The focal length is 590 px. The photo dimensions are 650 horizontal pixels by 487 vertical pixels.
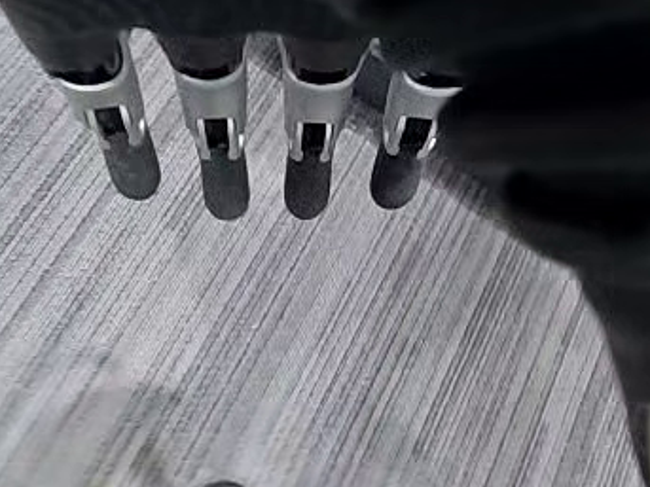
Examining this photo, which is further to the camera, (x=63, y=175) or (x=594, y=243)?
(x=63, y=175)

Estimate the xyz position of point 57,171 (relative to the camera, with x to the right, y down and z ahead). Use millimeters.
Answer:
(-249, -67, 535)

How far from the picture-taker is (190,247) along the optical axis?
55.9 centimetres

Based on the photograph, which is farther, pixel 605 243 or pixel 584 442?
pixel 584 442

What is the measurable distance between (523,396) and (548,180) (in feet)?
1.981

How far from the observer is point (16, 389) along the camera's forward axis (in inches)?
18.76

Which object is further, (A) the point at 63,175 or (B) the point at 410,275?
(B) the point at 410,275

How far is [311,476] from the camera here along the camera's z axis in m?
0.537

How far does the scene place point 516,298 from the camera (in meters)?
0.658

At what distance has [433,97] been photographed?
138mm

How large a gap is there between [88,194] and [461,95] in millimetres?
520

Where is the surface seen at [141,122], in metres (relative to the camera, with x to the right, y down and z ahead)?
(-0.046, -0.030, 0.145)

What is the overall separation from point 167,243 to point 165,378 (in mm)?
127

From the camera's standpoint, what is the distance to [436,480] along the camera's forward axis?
22.56 inches

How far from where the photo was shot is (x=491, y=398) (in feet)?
2.020

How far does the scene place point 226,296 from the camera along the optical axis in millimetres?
557

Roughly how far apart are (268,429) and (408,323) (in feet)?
0.589

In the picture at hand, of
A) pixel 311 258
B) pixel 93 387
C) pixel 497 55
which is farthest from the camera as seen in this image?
pixel 311 258

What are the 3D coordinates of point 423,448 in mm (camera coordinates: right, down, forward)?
(95, 200, 578)

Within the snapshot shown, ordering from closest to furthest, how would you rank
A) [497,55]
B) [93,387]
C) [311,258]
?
[497,55]
[93,387]
[311,258]

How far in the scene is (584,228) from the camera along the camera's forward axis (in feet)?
0.242
